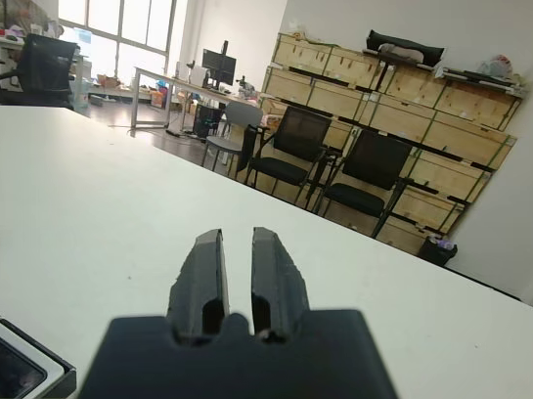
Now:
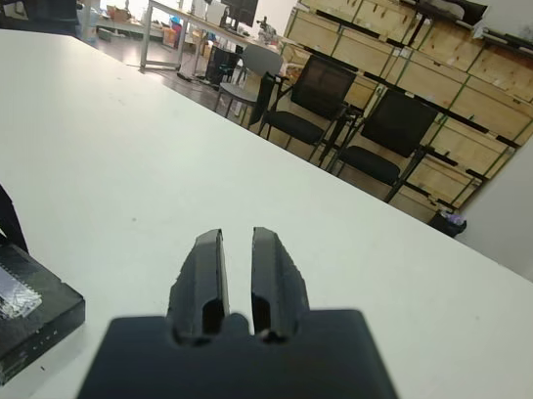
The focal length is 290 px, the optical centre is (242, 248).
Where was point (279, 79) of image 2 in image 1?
[260, 130]
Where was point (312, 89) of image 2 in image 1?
[292, 135]
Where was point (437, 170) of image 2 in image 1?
[420, 199]
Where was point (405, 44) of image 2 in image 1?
[373, 89]
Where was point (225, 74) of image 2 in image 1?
[211, 128]
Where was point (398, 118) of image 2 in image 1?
[375, 155]
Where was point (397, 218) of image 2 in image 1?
[383, 251]
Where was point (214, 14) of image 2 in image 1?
[197, 76]
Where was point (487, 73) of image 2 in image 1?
[453, 107]
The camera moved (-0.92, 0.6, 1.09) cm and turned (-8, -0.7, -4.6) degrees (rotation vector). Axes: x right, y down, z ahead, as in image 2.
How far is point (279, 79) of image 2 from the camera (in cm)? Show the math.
In image 1: (260, 130)
Lens distortion: small
Without the rotation = (260, 130) rotated by (8, 0.7, 4.6) degrees = (277, 82)
Disparity in y = 82 - 79 = 3 px, too small to triangulate
Depth by eye ≈ 232.5 cm
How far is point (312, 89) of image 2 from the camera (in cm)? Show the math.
In image 1: (292, 135)
Lens distortion: small
Without the rotation = (292, 135) rotated by (8, 0.7, 4.6) degrees = (310, 90)
Disparity in x = 310 - 312 = -2 px, too small to triangulate
Depth by eye ≈ 239.8 cm
